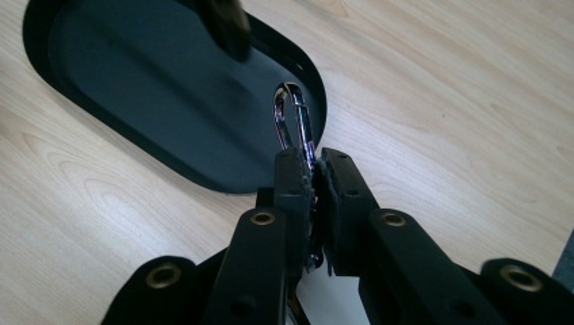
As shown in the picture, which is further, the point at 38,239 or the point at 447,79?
the point at 447,79

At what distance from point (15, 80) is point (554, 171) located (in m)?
0.531

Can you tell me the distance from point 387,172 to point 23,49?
0.375 metres

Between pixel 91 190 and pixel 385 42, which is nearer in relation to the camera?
pixel 91 190

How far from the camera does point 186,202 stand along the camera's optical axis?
0.879 ft

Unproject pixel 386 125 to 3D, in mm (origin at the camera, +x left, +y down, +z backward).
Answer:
(-98, -36, -287)

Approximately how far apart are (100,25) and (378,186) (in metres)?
0.317

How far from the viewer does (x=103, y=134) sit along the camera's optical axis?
276 mm

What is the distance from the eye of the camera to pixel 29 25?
0.892ft

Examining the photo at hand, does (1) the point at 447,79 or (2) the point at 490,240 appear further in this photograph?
(1) the point at 447,79

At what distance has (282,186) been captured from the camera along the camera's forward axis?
3.31 inches

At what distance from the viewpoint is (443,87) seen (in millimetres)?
297

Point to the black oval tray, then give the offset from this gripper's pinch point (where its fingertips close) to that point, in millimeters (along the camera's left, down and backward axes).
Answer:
(169, 88), offset (122, -78, -173)

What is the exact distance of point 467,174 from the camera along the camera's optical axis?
28.1cm

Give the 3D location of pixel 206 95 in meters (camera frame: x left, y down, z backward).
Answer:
(0.077, -0.065, -0.285)

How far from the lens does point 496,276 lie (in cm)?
5.8

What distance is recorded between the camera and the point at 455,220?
10.72 inches

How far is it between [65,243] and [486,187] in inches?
15.36

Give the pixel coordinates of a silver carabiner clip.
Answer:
(293,121)
